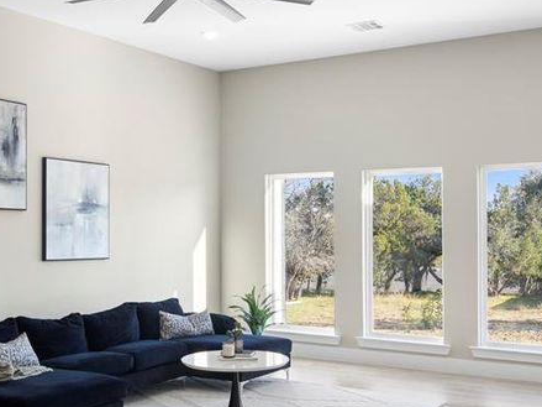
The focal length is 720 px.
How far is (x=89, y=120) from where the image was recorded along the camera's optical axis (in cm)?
685

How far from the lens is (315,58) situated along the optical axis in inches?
319

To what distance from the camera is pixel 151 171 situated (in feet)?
25.0

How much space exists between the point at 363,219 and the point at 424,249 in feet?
2.34

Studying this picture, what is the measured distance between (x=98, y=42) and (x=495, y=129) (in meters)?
3.95

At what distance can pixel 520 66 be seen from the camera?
7.06 metres

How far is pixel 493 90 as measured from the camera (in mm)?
7184

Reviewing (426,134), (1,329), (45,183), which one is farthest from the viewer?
(426,134)

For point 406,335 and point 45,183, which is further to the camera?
point 406,335

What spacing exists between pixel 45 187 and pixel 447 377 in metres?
4.18

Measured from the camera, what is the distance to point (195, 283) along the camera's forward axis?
823 cm

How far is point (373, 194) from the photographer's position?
7.92 metres

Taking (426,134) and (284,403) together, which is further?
(426,134)

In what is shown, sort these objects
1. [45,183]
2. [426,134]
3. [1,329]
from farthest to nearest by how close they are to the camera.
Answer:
[426,134], [45,183], [1,329]

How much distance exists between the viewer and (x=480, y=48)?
7252 mm

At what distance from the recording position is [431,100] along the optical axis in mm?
7479

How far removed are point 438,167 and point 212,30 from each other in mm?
2666

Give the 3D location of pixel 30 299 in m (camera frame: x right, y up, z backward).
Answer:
(-2.11, -0.84, -6.14)

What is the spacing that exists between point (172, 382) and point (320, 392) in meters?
1.39

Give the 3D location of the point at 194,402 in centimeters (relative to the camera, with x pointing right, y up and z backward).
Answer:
(-62, -162, -575)

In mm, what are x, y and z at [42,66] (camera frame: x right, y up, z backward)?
(-2029, 1213, -6332)

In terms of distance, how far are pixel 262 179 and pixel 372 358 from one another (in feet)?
7.88

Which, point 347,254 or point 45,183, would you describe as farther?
point 347,254
